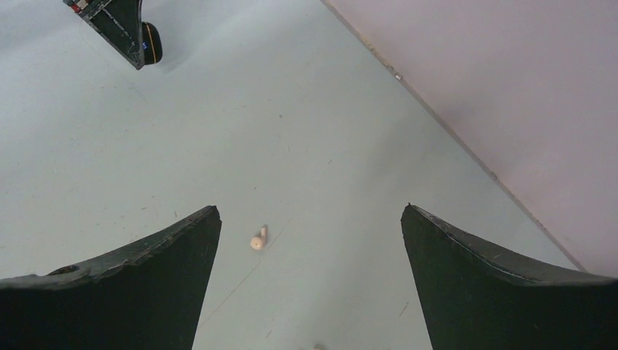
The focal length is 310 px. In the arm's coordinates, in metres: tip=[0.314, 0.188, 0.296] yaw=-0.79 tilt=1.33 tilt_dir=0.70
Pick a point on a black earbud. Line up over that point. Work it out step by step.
Black earbud: pixel (151, 45)
Going straight down, the gripper lands at: (242, 279)
Offset right in the picture ≈ -0.153 m
Offset up in the picture ≈ 0.285 m
Picture right, in the arm's axes = (cos(yaw), sin(yaw)) = (cos(-0.79), sin(-0.79)) = (0.704, -0.710)
Picture up, in the arm's axes = (-sin(yaw), cos(yaw)) = (0.710, 0.704)
Move = offset right × picture right + offset up × picture up = -0.153 × (0.704, -0.710) + 0.285 × (0.710, 0.704) = (0.095, 0.309) m
Goal = tip + move = (0.314, 0.188) + (0.095, 0.309) = (0.409, 0.497) m
Length of the move = √(0.095² + 0.309²) = 0.323 m
Lined up before the move (within 0.02 m)? 0.323 ≥ 0.02, so no
